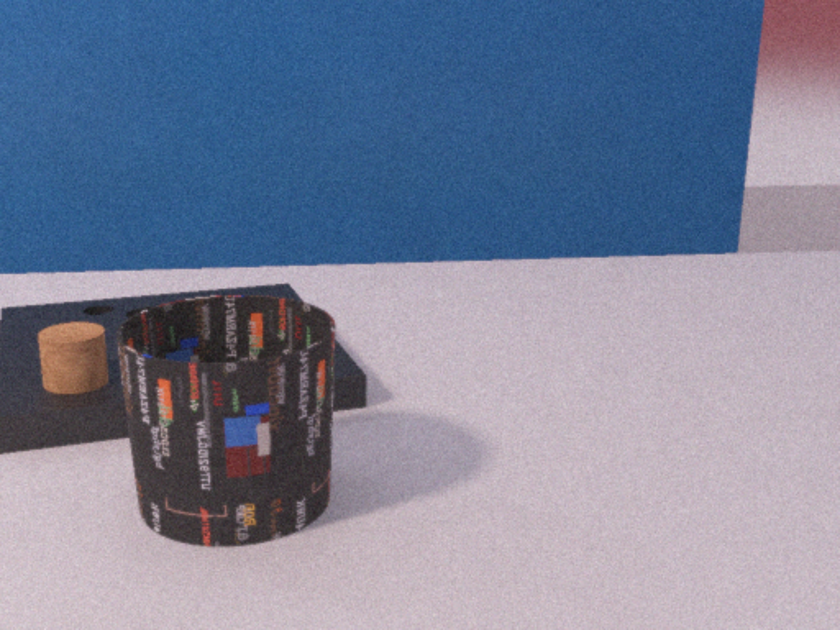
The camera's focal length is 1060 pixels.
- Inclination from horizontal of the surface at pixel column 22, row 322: 0°
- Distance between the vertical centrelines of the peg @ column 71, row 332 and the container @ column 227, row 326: 12.8 centimetres
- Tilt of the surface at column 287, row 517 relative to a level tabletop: 87°
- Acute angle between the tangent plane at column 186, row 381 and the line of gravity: 2°
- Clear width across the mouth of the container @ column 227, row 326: 8.6 centimetres
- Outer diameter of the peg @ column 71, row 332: 3.1 centimetres
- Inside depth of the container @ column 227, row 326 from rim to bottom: 7.7 centimetres
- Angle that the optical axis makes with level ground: 18°
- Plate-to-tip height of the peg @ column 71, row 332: 2.7 centimetres
